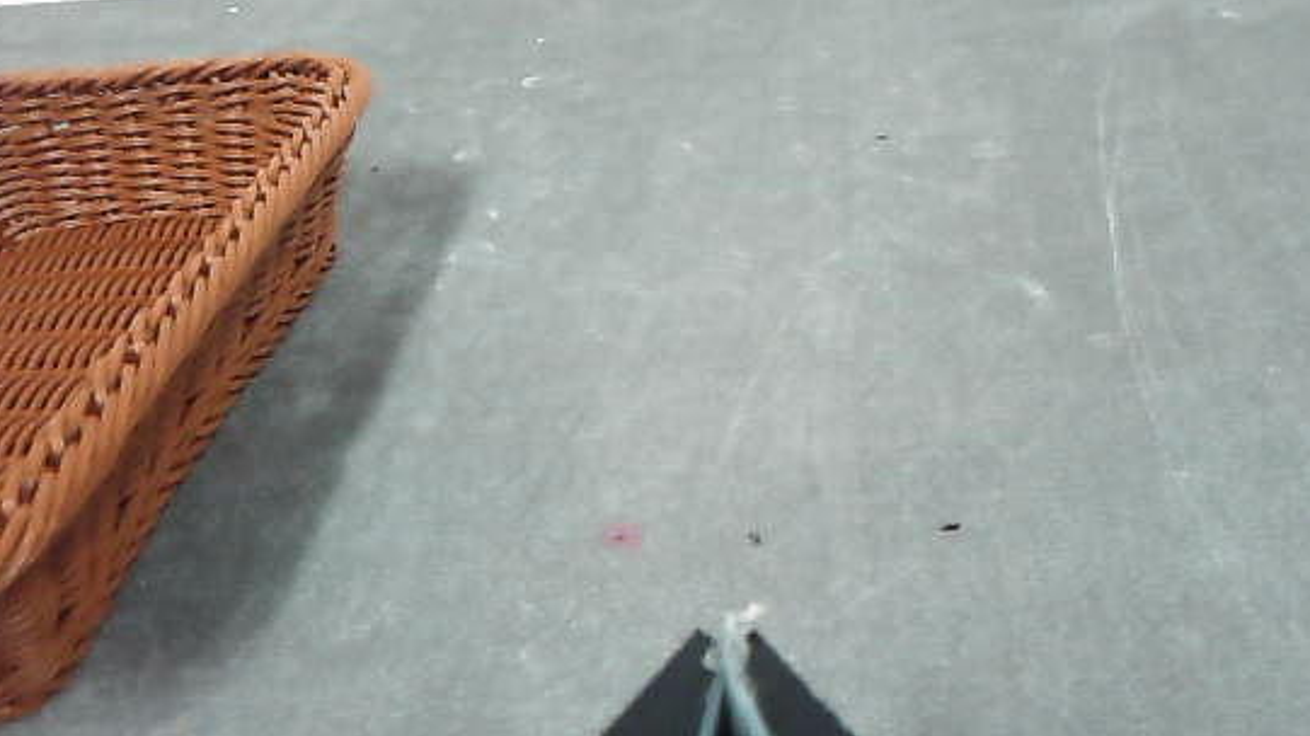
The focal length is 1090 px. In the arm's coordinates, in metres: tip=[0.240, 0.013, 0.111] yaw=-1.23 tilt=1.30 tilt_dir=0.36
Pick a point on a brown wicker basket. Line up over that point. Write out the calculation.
Brown wicker basket: pixel (88, 325)
Where the gripper would land: below the picture
Error right in the picture ≈ -0.231 m
Error up in the picture ≈ 0.238 m
Picture right, in the arm's axes = (cos(yaw), sin(yaw)) = (cos(-1.23), sin(-1.23)) = (0.334, -0.942)
Picture up, in the arm's axes = (-sin(yaw), cos(yaw)) = (0.942, 0.334)
Move = error right × picture right + error up × picture up = -0.231 × (0.334, -0.942) + 0.238 × (0.942, 0.334) = (0.147, 0.297) m
New position = tip + move = (0.240, 0.013) + (0.147, 0.297) = (0.387, 0.310) m
Distance to move = √(0.147² + 0.297²) = 0.331 m
Already lined up (within 0.02 m)? 0.331 ≥ 0.02, so no
